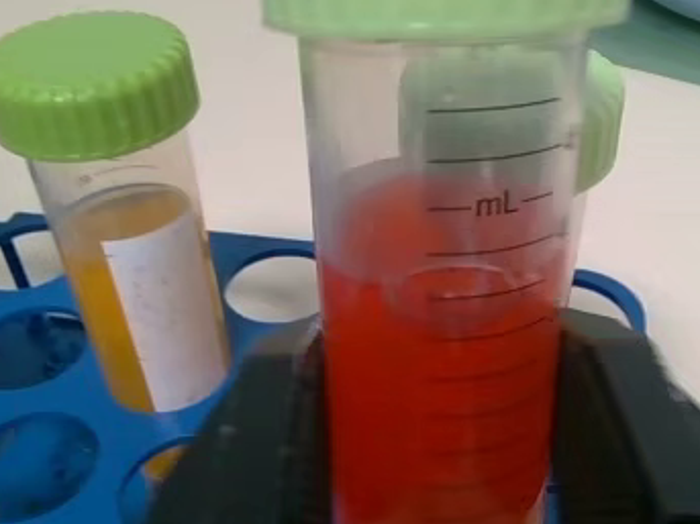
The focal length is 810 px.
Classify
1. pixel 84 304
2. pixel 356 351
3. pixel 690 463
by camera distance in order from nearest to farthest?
1. pixel 690 463
2. pixel 356 351
3. pixel 84 304

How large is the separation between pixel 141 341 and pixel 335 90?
9.1cm

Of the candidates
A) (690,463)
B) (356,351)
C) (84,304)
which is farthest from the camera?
(84,304)

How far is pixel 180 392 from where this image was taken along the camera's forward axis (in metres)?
0.168

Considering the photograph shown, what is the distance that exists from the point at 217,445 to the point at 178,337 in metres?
0.087

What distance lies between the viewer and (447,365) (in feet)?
0.280

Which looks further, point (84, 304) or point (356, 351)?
point (84, 304)

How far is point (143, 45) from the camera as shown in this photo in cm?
14.0

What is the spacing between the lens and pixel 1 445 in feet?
0.560

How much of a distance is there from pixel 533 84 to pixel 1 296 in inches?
6.42

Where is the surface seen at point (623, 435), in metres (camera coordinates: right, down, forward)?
(0.026, 0.016, 0.075)

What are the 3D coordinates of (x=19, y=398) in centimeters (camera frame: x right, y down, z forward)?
(-7.2, 3.0, 17.6)

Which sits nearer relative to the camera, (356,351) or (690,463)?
(690,463)

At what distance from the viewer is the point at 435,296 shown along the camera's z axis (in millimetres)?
83

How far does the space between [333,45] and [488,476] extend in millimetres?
50

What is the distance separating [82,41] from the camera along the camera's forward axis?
0.141 meters

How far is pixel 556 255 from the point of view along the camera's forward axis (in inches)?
3.38

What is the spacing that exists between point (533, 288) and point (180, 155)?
83 millimetres

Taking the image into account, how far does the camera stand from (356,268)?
0.087 meters

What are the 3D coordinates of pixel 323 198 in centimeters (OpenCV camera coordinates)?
(-0.3, -0.7, 8.9)

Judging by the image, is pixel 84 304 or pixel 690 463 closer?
pixel 690 463

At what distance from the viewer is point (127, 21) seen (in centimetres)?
14.7
